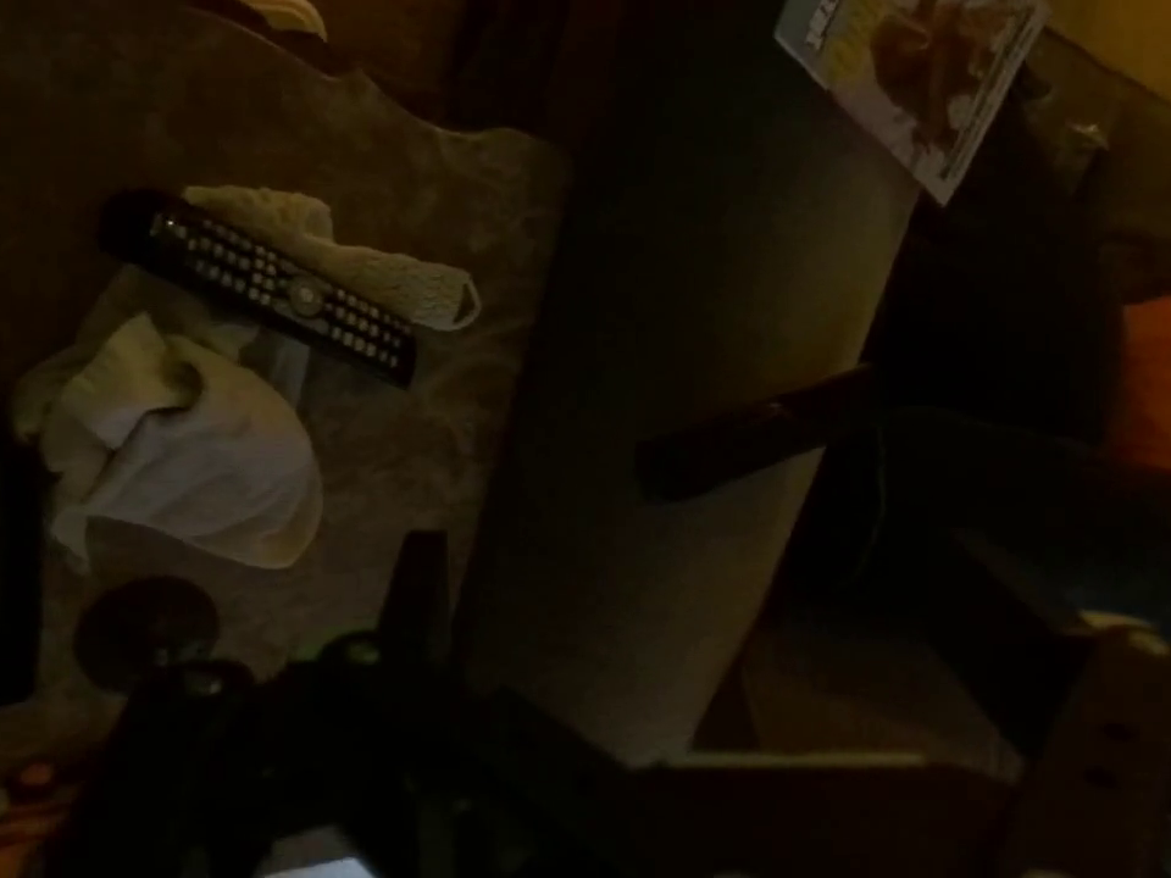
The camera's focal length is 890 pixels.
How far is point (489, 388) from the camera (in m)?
0.711
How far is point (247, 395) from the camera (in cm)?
54.0
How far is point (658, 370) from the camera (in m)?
0.638
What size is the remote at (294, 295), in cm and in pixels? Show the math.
Actual size ~ 21.5 cm
Opposite edges: (103, 207), (416, 352)
Size in pixels = sqrt((416 - 103)**2 + (352 - 207)**2) = 345 px
